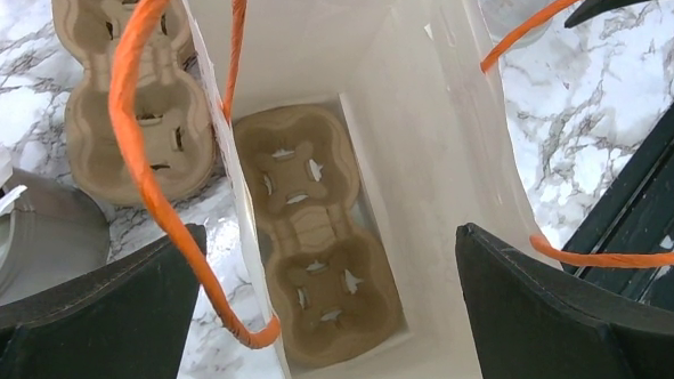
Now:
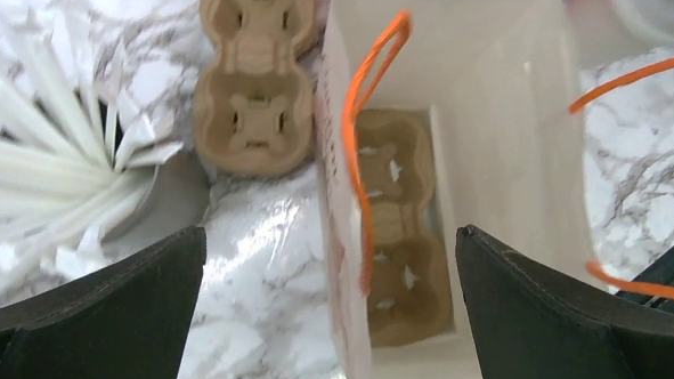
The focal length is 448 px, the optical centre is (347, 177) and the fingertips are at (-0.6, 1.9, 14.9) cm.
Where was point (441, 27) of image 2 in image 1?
out of view
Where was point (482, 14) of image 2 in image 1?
out of view
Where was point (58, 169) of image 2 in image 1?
out of view
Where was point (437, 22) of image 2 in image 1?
out of view
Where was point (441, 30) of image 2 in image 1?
out of view
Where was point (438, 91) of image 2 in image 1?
[344, 76]
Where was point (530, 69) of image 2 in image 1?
[433, 31]
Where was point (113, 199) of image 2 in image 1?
out of view
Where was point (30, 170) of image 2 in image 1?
out of view
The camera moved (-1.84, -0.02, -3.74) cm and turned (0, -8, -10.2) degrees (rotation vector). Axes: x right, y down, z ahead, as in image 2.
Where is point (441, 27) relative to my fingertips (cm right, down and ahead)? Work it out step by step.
Match in image 1: out of view, so can't triangulate
Depth by eye: about 24.6 cm
Right of the camera = (x - centre x) * depth / focal length = (441 - 347) * 24.6 / 448 = 5.2 cm
Down from the camera = (y - centre y) * depth / focal length = (27 - 177) * 24.6 / 448 = -8.2 cm
From the fingertips = (right, down, depth) - fingertips = (5.2, -8.2, 24.6) - (-0.6, 1.9, 14.9) = (5.8, -10.1, 9.7) cm
Between the fingers? no
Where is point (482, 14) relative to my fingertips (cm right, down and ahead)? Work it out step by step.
Match in image 1: out of view, so can't triangulate
Depth by eye: about 23.3 cm
Right of the camera = (x - centre x) * depth / focal length = (482 - 347) * 23.3 / 448 = 7.0 cm
Down from the camera = (y - centre y) * depth / focal length = (14 - 177) * 23.3 / 448 = -8.5 cm
From the fingertips = (right, down, depth) - fingertips = (7.0, -8.5, 23.3) - (-0.6, 1.9, 14.9) = (7.6, -10.4, 8.4) cm
Between the fingers? no
